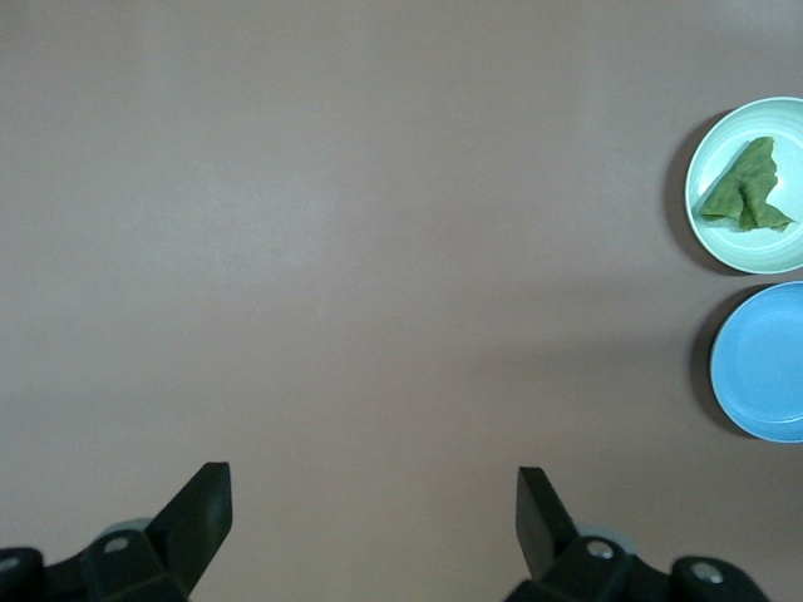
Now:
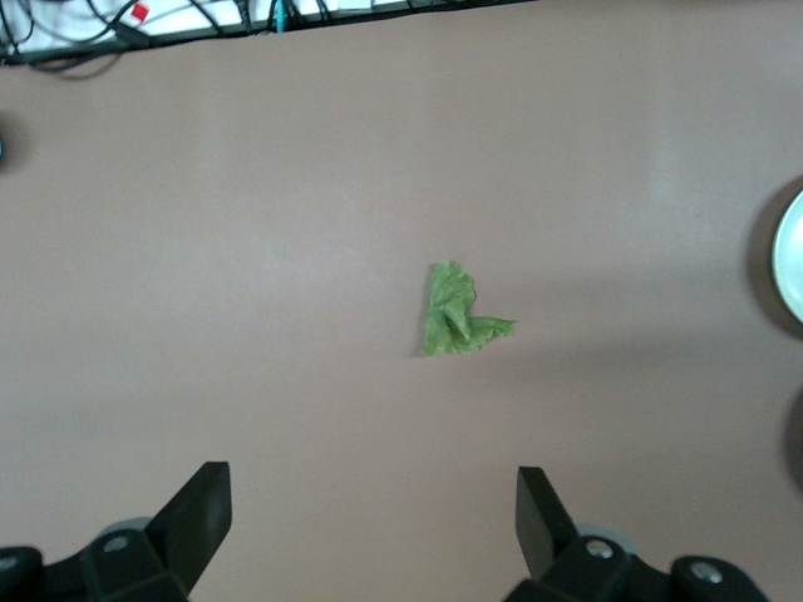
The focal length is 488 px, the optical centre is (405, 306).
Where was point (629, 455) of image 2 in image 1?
[550, 375]
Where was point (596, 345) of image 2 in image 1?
[524, 271]
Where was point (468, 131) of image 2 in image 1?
[409, 60]
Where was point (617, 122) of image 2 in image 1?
[551, 57]
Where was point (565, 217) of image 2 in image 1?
[498, 148]
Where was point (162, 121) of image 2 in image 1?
[105, 37]
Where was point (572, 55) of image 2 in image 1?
out of view
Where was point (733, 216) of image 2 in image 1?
[653, 152]
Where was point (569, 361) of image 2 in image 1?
[498, 286]
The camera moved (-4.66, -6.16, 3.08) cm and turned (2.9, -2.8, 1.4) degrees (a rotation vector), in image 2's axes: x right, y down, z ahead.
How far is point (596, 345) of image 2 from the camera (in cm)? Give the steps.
Same point in image 1: (524, 271)
Lens distortion: small
Without the rotation = (524, 271) rotated by (-2.9, 2.8, -1.4) degrees = (549, 292)
Disparity in y = 292 − 345 = -53 px
Pixels from centre = 292 − 306 = -14 px
Depth = (focal length × move down − pixels from centre × move ahead) / disparity = (488 × (-6.16) − (-14) × 3.08) / (-53) = (-3006.08 − (-43.12)) / (-53) = -2962.96 / (-53) = 55.9 cm
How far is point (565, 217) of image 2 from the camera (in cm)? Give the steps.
Same point in image 1: (498, 148)
Lens distortion: small
Without the rotation = (498, 148) rotated by (-2.9, 2.8, -1.4) degrees = (518, 171)
Disparity in x = 518 − 565 = -47 px
Pixels from centre = 518 − 405 = 113 px
Depth = (focal length × move right − pixels from centre × move ahead) / disparity = (488 × (-4.66) − 113 × 3.08) / (-47) = (-2274.08 − 348.04) / (-47) = -2622.12 / (-47) = 55.8 cm
